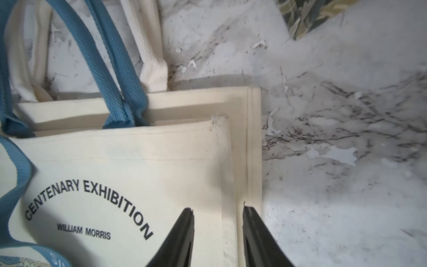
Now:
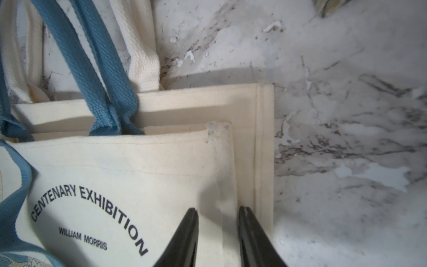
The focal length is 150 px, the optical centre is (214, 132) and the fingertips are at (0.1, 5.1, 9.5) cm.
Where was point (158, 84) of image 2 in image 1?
[166, 86]
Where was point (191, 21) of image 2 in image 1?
[194, 36]
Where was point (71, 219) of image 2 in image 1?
[72, 214]
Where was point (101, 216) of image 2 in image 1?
[105, 207]
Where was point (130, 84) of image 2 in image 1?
[141, 85]
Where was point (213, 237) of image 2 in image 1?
[214, 211]
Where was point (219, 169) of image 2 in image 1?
[220, 151]
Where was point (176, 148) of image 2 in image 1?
[185, 136]
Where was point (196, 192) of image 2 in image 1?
[200, 173]
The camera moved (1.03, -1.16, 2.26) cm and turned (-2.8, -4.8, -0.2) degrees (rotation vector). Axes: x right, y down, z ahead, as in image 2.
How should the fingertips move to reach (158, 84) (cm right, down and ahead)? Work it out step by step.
In image 1: (166, 86)
Lens distortion: small
Corrected for the turn = (166, 86) rotated by (2.8, 4.8, 0.2) degrees = (179, 79)
Shift in x = 179 - 158 = 21 px
Pixels from centre = 179 - 214 = -35 px
Depth = (focal length · move right - pixels from centre · move ahead) / shift = (150 · 1.03 - (-35) · 2.26) / 21 = (154.5 - (-79.1)) / 21 = 233.6 / 21 = 11.1 cm
Right of the camera ≈ -4.1 cm
Down from the camera ≈ -3.4 cm
From the fingertips = (right, down, depth) - fingertips = (-4.1, -3.4, 11.1) - (0.1, 5.1, 9.5) = (-4.2, -8.5, 1.6) cm
Between the fingers? no
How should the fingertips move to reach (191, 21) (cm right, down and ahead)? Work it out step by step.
In image 1: (194, 36)
Lens distortion: small
Corrected for the turn = (194, 36) rotated by (2.8, 4.8, 0.2) degrees = (207, 26)
Shift in x = 207 - 191 = 16 px
Pixels from centre = 207 - 214 = -7 px
Depth = (focal length · move right - pixels from centre · move ahead) / shift = (150 · 1.03 - (-7) · 2.26) / 16 = (154.5 - (-15.82)) / 16 = 170.32 / 16 = 10.6 cm
Right of the camera ≈ -1.6 cm
Down from the camera ≈ -7.4 cm
From the fingertips = (right, down, depth) - fingertips = (-1.6, -7.4, 10.6) - (0.1, 5.1, 9.5) = (-1.7, -12.5, 1.1) cm
Between the fingers? no
